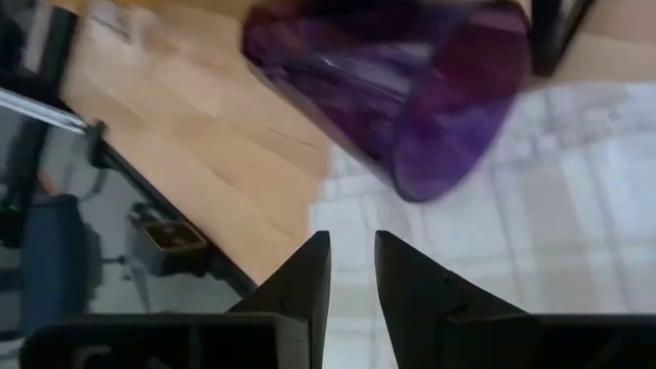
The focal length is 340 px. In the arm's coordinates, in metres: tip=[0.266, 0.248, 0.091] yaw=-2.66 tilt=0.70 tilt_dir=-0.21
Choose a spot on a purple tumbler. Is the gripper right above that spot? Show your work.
Purple tumbler: pixel (402, 71)
Going straight down, the gripper lands at: (431, 228)
Gap right in the picture ≈ 0.009 m (measured parallel to the ground, though from here the point appears left of the landing spot)
Gap up in the picture ≈ 0.062 m
Picture right, in the arm's axes = (cos(yaw), sin(yaw)) = (cos(-2.66), sin(-2.66)) = (-0.886, -0.463)
Picture up, in the arm's axes = (-sin(yaw), cos(yaw)) = (0.463, -0.886)
Move = gap right · picture right + gap up · picture up = 0.009 · (-0.886, -0.463) + 0.062 · (0.463, -0.886) = (0.021, -0.059) m
Target = tip + move = (0.266, 0.248) + (0.021, -0.059) = (0.287, 0.189) m
Length of the move = √(0.021² + (-0.059)²) = 0.063 m
Lined up (within 0.02 m)? 0.063 ≥ 0.02, so no
